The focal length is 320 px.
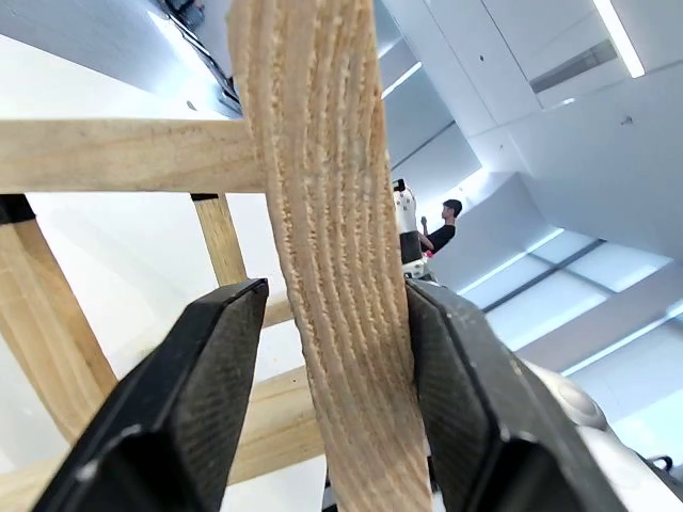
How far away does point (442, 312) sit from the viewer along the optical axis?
0.230 ft

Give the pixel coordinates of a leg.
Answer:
[219,240]

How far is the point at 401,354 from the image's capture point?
0.088 meters

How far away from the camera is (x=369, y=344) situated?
0.282 feet

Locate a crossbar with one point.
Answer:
(118,156)

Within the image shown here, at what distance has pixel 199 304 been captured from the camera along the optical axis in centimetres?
7.5

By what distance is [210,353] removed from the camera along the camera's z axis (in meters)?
0.066
